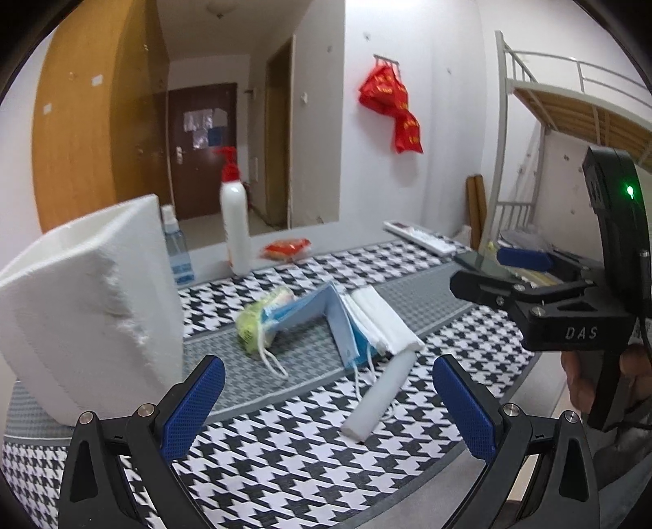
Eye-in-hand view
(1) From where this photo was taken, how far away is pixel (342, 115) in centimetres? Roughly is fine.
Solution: 118 cm.
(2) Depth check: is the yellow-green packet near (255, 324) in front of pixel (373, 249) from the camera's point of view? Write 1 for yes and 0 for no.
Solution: 1
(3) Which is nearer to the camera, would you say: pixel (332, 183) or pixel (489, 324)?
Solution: Pixel (489, 324).
